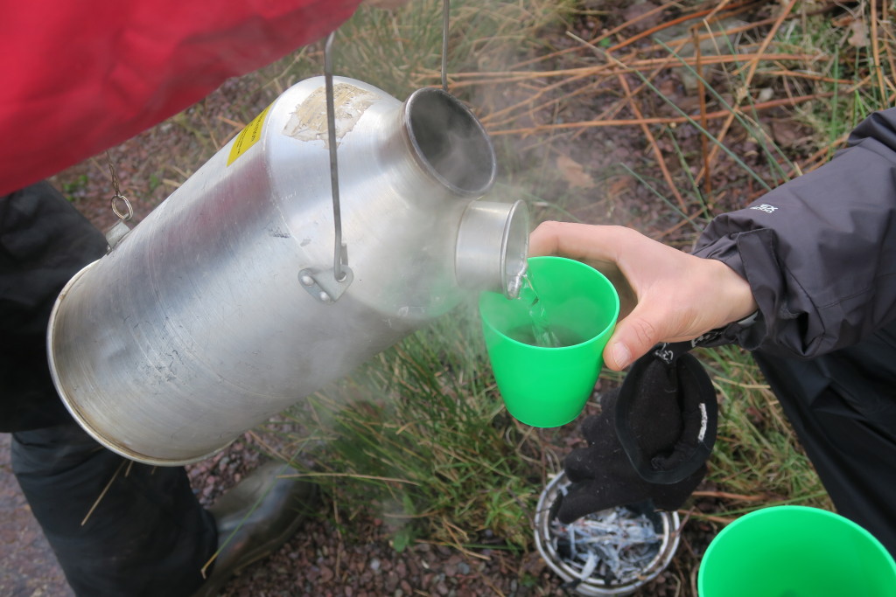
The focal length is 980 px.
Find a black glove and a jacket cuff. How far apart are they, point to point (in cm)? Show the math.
Black glove: at (644, 438), depth ≈ 72.1 cm
Jacket cuff: at (743, 327), depth ≈ 66.4 cm
Offset across the image ≈ 10.0 cm
Depth offset = 72.1 − 66.4 = 5.7 cm
Straight-line distance = √(offset across the image² + depth offset²) = √(10.0² + 5.7²) = 11.5 cm
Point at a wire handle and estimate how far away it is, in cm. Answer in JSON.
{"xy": [332, 158], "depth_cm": 46.9}
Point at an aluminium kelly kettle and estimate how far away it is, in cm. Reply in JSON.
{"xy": [284, 268], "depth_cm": 51.7}
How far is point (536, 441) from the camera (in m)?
0.90
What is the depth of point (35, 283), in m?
0.69
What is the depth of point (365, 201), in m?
0.52
